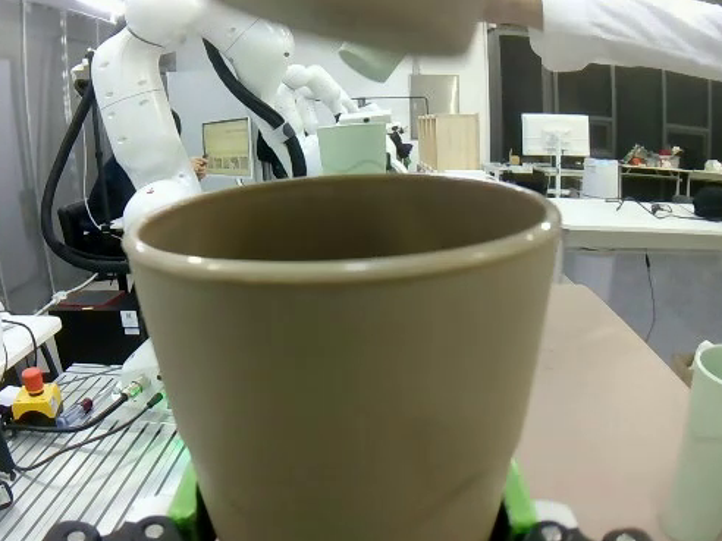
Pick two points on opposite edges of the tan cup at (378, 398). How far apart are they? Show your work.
True size ≈ 5.7 cm
Opposite edges: (171, 405), (528, 393)
Size in the image = √((528 - 171)² + (405 - 393)²) = 357 px
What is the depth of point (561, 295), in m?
0.951
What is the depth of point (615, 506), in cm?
40.7
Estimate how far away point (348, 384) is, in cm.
6.4
